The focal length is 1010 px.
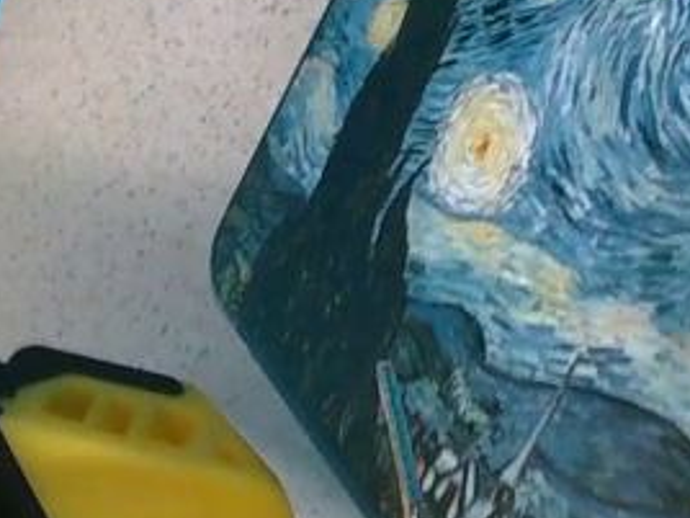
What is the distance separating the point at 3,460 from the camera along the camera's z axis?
22.3cm

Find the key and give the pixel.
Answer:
(410, 496)

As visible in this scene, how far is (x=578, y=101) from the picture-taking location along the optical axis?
0.146 m

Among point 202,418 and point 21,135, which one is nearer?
point 202,418

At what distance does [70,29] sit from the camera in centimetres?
52.3

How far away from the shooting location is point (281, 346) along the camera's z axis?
192 millimetres

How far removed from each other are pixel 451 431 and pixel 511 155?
4.3 cm

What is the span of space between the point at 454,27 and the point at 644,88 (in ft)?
0.146

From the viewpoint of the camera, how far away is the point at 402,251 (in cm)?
17.1

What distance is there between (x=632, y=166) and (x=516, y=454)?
1.72 inches

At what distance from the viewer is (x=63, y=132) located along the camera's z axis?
503 mm

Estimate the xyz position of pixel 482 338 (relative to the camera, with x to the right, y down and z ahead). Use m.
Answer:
(0.021, 0.012, 0.152)

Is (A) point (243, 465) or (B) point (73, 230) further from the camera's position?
(B) point (73, 230)

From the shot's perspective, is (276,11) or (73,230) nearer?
(276,11)

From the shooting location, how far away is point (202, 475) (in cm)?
21.3

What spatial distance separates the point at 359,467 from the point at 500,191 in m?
0.052

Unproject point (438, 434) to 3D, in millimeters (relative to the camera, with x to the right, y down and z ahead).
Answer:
(15, 27, 155)

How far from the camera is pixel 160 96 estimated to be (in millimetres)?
428
